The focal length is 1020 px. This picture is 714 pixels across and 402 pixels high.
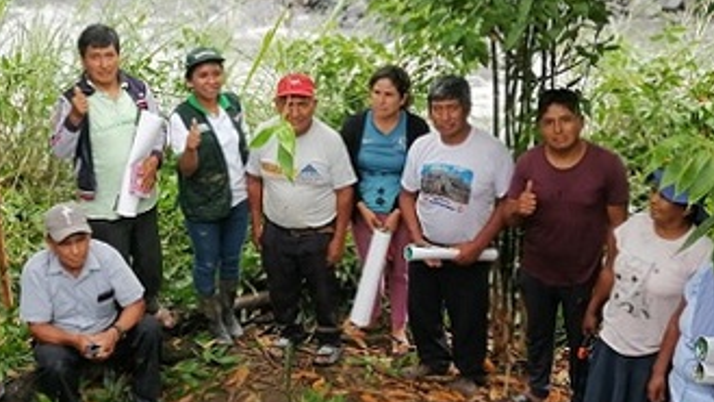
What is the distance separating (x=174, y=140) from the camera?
4407 mm

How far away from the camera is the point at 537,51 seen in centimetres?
406

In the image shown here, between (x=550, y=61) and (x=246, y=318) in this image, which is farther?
(x=246, y=318)

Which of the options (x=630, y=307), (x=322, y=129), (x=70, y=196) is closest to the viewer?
(x=630, y=307)

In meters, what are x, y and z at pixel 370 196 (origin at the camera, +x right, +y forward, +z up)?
(0.06, 4.57, 0.02)

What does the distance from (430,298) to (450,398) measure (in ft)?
1.41

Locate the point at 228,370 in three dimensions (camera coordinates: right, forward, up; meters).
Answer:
(-0.58, 4.60, -0.76)

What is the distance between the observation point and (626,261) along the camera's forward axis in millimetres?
3707

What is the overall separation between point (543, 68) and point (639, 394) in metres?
1.29

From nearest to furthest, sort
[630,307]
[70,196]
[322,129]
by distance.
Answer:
[630,307] → [322,129] → [70,196]

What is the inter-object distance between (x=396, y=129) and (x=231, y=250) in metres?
0.97

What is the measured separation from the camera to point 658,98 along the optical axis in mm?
6030

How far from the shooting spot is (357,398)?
14.5ft

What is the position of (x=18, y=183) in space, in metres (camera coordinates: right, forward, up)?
(-2.03, 6.01, 0.10)

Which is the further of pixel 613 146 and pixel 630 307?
pixel 613 146

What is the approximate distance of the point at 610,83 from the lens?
239 inches

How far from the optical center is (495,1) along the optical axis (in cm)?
363

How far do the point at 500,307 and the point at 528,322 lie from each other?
0.38 meters

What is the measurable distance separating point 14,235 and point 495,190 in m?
2.86

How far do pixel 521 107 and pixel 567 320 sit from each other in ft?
2.92

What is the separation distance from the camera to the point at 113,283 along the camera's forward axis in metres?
3.99

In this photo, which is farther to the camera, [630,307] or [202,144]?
[202,144]

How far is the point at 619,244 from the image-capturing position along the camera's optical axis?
3.76 meters
